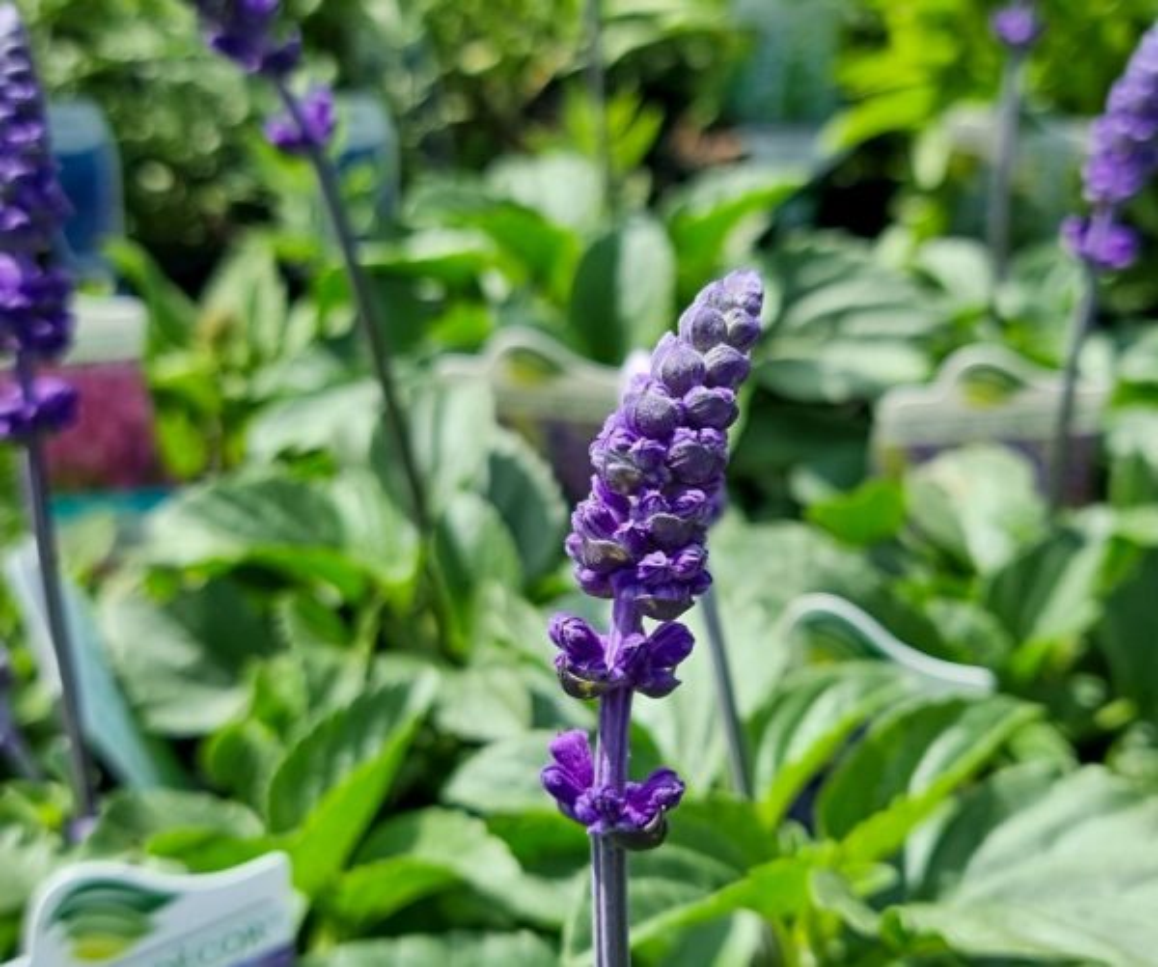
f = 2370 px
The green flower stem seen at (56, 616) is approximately 0.4 centimetres in width.
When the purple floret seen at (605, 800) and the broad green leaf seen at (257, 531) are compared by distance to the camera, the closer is the purple floret.
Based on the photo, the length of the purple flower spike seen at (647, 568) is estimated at 9.0 centimetres.
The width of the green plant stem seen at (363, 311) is 0.4 centimetres.
